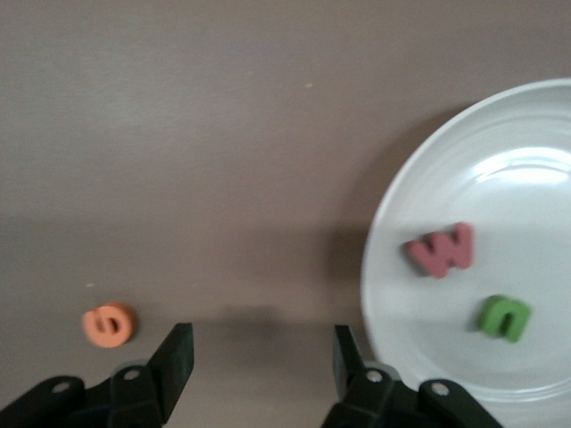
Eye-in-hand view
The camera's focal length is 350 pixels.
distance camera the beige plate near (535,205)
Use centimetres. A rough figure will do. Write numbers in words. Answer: Nineteen centimetres
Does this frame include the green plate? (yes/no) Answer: No
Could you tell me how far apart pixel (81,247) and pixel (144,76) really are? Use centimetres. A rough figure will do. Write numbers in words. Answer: Ten centimetres
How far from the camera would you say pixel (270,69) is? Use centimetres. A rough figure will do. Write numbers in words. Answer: Nineteen centimetres
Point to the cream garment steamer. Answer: Not in view
